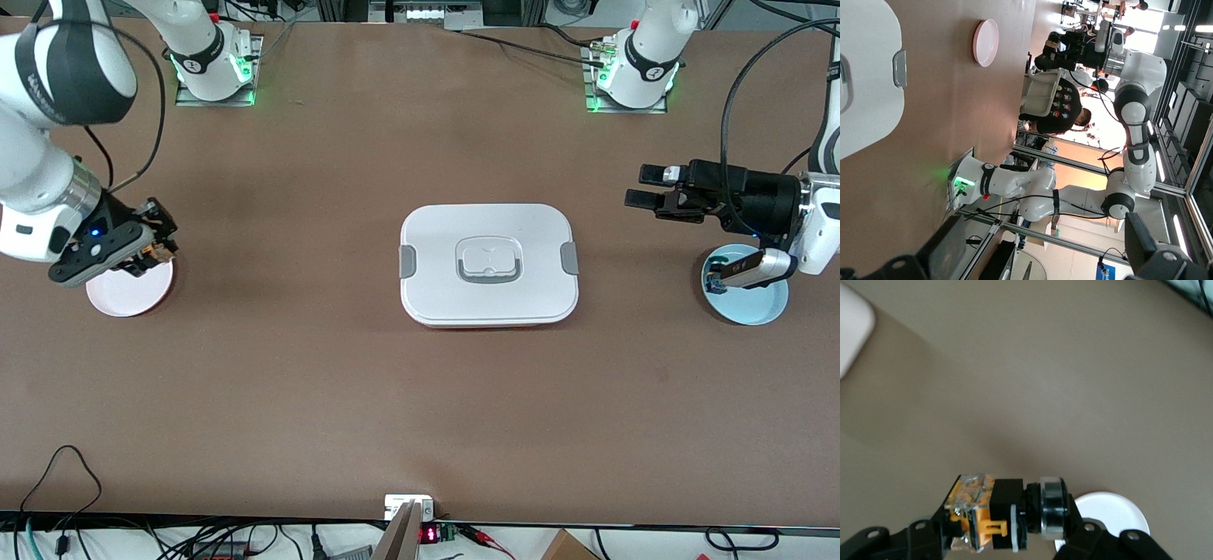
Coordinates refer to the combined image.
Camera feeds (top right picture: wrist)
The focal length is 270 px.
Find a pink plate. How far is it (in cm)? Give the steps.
Pixel: (986, 42)
Opposite edges: (985, 20), (985, 67)
Apparent size = 67 - 20 = 47 px
True size: about 18.4 cm
Depth = focal length * true size / apparent size = 270 * 18.4 / 47 = 105.7 cm
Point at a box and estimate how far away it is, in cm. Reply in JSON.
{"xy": [866, 79], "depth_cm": 40.2}
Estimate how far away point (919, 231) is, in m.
0.919
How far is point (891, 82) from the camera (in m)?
0.449
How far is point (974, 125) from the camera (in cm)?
115.8
